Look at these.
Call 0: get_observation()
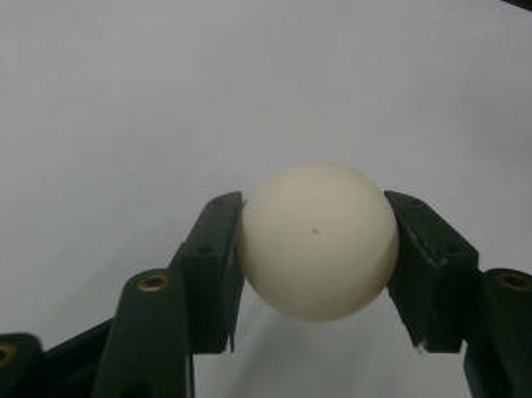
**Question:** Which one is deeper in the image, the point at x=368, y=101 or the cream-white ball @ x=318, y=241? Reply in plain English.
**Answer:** In terms of distance to the camera, between the cream-white ball @ x=318, y=241 and the point at x=368, y=101 the larger belongs to the point at x=368, y=101.

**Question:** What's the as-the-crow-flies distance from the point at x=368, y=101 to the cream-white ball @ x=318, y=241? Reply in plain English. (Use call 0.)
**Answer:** The straight-line distance between the point at x=368, y=101 and the cream-white ball @ x=318, y=241 is 0.183 m.

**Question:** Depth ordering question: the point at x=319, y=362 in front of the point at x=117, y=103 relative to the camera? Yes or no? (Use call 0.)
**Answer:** yes

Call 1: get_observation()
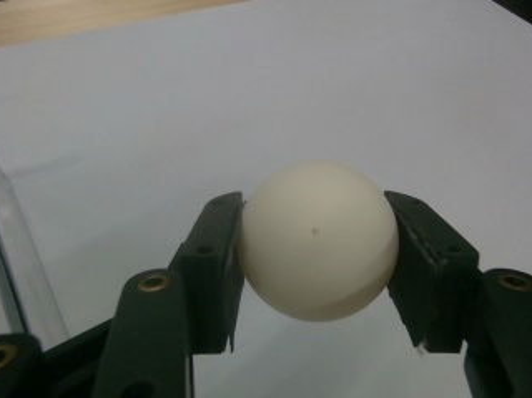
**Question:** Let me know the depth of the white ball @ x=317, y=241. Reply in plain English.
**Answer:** In camera coordinates, the white ball @ x=317, y=241 has a depth of 0.066 m.

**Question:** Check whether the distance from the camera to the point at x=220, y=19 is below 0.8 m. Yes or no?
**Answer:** yes

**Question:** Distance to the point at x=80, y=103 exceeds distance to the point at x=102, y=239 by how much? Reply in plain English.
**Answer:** How much farther the point at x=80, y=103 is than the point at x=102, y=239 from the camera: 0.053 m.

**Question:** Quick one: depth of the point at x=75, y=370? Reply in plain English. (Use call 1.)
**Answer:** The point at x=75, y=370 appears at a camera distance of 0.065 m.

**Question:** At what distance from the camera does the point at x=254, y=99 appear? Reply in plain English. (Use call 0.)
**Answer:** The point at x=254, y=99 has a depth from the camera of 0.216 m.

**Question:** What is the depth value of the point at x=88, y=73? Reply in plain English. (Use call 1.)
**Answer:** The point at x=88, y=73 appears at a camera distance of 0.262 m.

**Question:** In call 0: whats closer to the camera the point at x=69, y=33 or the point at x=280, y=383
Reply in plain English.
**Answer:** Looking at the point at x=69, y=33 and the point at x=280, y=383, the camera sits closer to the point at x=280, y=383.

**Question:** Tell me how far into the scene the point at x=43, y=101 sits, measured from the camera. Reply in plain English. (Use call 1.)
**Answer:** Seen from the camera, the point at x=43, y=101 lies at a depth of 0.240 m.

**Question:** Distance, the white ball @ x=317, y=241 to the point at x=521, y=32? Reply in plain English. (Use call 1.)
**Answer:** The vector from the white ball @ x=317, y=241 to the point at x=521, y=32 has a length of 0.499 m.

